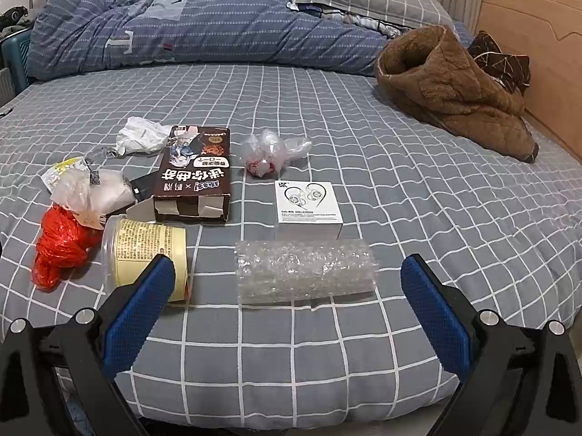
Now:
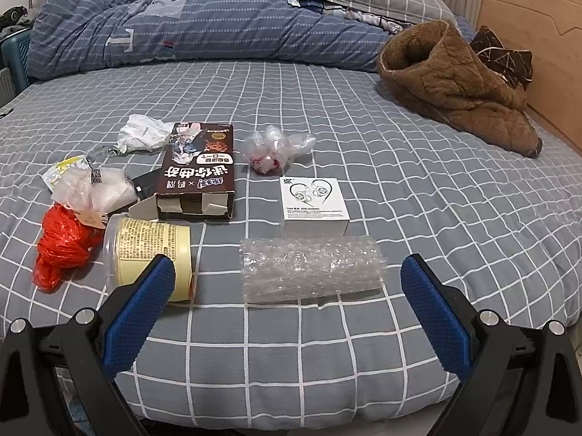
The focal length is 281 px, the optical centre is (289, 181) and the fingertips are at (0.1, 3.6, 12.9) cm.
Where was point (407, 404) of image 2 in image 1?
[398, 406]
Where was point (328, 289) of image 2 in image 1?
[321, 292]
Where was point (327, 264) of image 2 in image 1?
[320, 266]
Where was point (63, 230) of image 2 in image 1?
[62, 230]
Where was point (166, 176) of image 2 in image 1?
[163, 179]
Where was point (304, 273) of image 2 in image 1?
[297, 275]
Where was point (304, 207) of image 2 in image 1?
[298, 210]
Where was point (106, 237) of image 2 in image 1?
[104, 238]
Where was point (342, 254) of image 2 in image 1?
[335, 257]
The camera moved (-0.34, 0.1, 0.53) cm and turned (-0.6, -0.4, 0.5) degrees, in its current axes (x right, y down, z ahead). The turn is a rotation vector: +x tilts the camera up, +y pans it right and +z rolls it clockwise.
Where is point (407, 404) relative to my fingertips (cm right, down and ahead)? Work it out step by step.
Same point in image 1: (398, 406)
Lens distortion: too large to triangulate
Depth by eye ≈ 18.6 cm
Right of the camera ≈ 11.2 cm
Down from the camera ≈ 21.3 cm
Offset = (right, down, depth) - fingertips = (11.2, 21.3, 18.6) - (0.1, 3.6, 12.9) = (11.1, 17.7, 5.7) cm
Between the fingers? no
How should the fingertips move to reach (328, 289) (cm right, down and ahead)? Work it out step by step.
Same point in image 1: (321, 292)
Lens distortion: small
Without the rotation = (321, 292) rotated by (0.6, 0.4, -0.5) degrees = (324, 288)
Parallax in x = 324 - 328 = -4 px, too small to triangulate
Depth by eye ≈ 24.2 cm
Right of the camera ≈ 3.5 cm
Down from the camera ≈ 9.9 cm
Offset = (right, down, depth) - fingertips = (3.5, 9.9, 24.2) - (0.1, 3.6, 12.9) = (3.4, 6.3, 11.3) cm
Between the fingers? no
